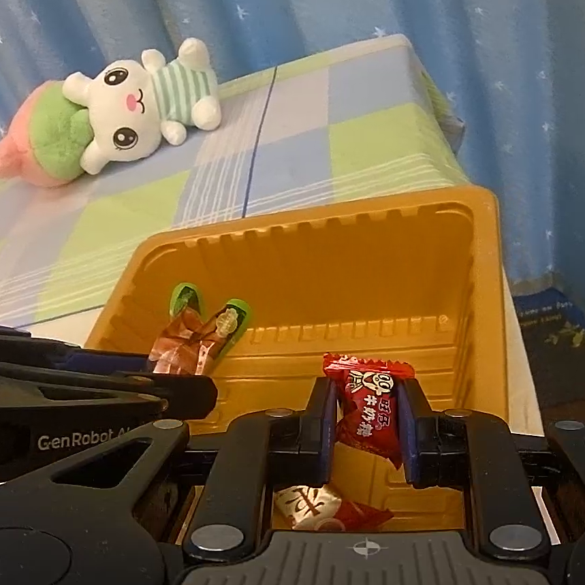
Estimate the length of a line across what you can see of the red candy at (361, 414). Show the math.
Actual span ≈ 2.4 cm
Endpoints: (357, 447), (370, 360)
Span in pixels = √((370 − 357)² + (447 − 360)²) = 88 px
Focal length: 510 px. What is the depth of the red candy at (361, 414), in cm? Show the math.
Depth = focal length × actual span / span in pixels = 510 × 2.4 / 88 = 13.9 cm
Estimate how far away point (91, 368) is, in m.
0.190
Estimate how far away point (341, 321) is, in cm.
29.5
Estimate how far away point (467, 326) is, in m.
0.210
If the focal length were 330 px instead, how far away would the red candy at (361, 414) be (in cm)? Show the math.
Depth = focal length × actual span / span in pixels = 330 × 2.4 / 88 = 9.0 cm
